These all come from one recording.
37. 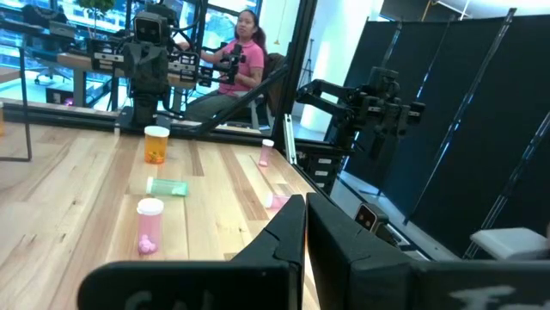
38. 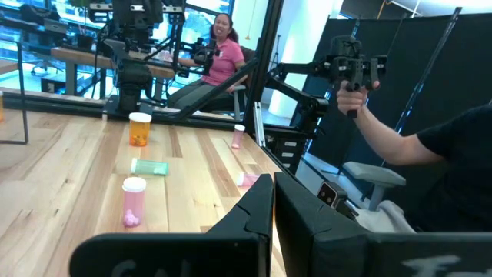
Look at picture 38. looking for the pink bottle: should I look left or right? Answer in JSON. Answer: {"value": "left"}
